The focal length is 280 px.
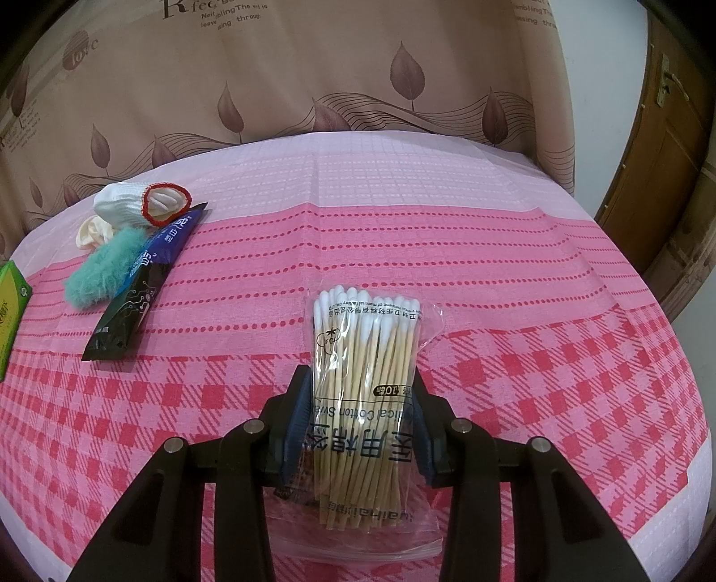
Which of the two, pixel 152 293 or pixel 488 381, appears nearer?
pixel 488 381

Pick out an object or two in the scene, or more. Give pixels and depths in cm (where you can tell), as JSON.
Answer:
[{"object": "dark sachet", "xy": [142, 282], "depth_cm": 14.4}, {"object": "cream scrunchie", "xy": [92, 232]}, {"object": "teal fuzzy scrunchie", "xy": [103, 273]}, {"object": "pink tablecloth", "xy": [493, 250], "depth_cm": 18.5}]

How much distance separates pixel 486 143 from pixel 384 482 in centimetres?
48.3

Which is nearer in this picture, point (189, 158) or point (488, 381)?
point (488, 381)

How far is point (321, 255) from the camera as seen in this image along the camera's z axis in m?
0.178

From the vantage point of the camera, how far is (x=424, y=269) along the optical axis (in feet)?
0.561

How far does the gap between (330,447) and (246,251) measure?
145mm

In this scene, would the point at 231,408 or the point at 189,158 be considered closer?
the point at 231,408

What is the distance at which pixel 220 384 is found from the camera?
12.1 centimetres

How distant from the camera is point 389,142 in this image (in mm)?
317

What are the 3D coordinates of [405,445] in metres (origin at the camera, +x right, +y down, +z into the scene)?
(0.018, 0.052, 0.090)

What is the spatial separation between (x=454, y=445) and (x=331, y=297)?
0.078 meters

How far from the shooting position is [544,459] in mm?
56

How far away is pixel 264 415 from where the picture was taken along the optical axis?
82 mm

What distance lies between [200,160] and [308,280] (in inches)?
12.19

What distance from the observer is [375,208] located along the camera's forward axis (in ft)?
0.708

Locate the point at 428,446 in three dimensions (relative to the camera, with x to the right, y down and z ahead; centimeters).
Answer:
(2.1, 4.1, 7.1)

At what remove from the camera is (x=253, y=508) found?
0.047 meters
